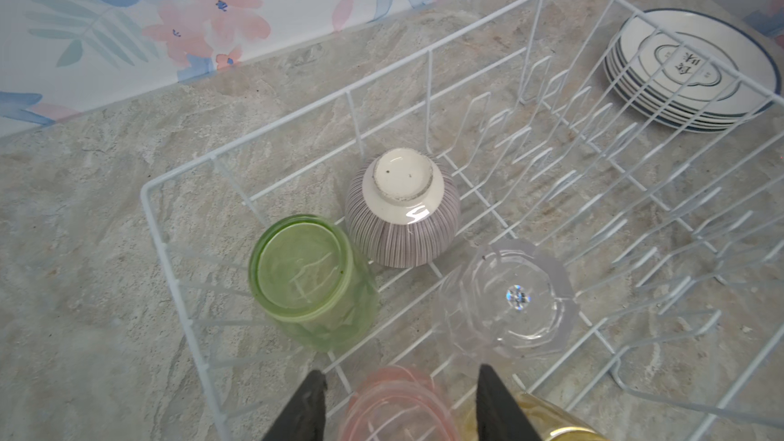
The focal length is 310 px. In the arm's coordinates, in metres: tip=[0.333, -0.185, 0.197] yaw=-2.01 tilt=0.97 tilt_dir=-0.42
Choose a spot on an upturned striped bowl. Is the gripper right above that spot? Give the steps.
Upturned striped bowl: at (403, 208)
Going straight down, the gripper lands at: (396, 388)
Error right in the picture ≈ 0.006 m
Error up in the picture ≈ 0.118 m
Picture right, in the arm's axes = (cos(yaw), sin(yaw)) = (cos(-2.01), sin(-2.01)) = (-0.425, -0.905)
Picture up, in the arm's axes = (-sin(yaw), cos(yaw)) = (0.905, -0.425)
Move = error right * picture right + error up * picture up = 0.006 * (-0.425, -0.905) + 0.118 * (0.905, -0.425) = (0.104, -0.056) m
New position = tip + move = (0.333, -0.185) + (0.104, -0.056) = (0.437, -0.241) m
Length of the move = sqrt(0.104^2 + (-0.056)^2) = 0.118 m
Lined up (within 0.02 m)? 0.118 >= 0.02, so no
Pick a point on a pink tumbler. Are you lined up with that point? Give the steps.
Pink tumbler: at (396, 421)
Going straight down, the gripper lands at: (396, 388)
Error right in the picture ≈ 0.001 m
Error up in the picture ≈ -0.013 m
Picture right, in the arm's axes = (cos(yaw), sin(yaw)) = (cos(-2.01), sin(-2.01)) = (-0.425, -0.905)
Picture up, in the arm's axes = (-sin(yaw), cos(yaw)) = (0.905, -0.425)
Move = error right * picture right + error up * picture up = 0.001 * (-0.425, -0.905) + (-0.013) * (0.905, -0.425) = (-0.012, 0.005) m
New position = tip + move = (0.333, -0.185) + (-0.012, 0.005) = (0.321, -0.180) m
Length of the move = sqrt((-0.012)^2 + 0.005^2) = 0.013 m
Lined up (within 0.02 m)? 0.013 < 0.02, so yes
